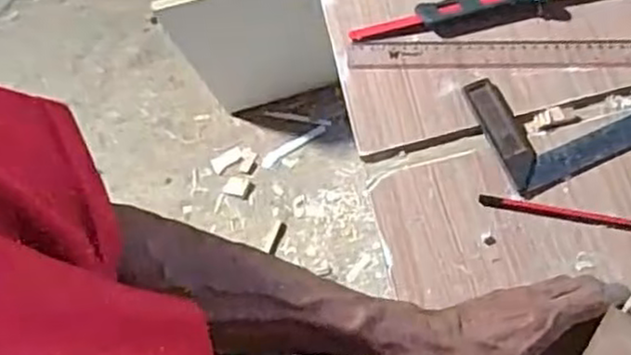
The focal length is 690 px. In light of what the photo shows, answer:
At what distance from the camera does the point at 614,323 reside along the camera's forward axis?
0.392m

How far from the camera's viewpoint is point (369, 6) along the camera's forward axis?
0.673 meters

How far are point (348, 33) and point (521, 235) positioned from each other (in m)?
0.255

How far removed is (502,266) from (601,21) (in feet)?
0.826

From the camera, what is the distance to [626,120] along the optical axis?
1.846 ft

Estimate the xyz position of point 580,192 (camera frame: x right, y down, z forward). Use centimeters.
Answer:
(22.0, 1.2, 54.8)

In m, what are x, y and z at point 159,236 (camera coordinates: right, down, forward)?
(-0.084, 0.033, 0.417)

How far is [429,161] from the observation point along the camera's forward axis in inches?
23.53

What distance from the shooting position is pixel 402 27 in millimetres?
651

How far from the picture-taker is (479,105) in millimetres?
598

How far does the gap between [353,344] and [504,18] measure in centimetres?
35.5

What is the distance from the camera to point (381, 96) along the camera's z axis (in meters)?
0.631

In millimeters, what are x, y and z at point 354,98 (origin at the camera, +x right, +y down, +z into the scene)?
(38, -72, 638)

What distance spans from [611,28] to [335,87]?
962 millimetres

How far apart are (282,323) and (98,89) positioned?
139.8cm

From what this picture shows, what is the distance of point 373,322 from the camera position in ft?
1.407

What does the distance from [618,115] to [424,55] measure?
0.608 feet

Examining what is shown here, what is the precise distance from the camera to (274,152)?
4.970 ft
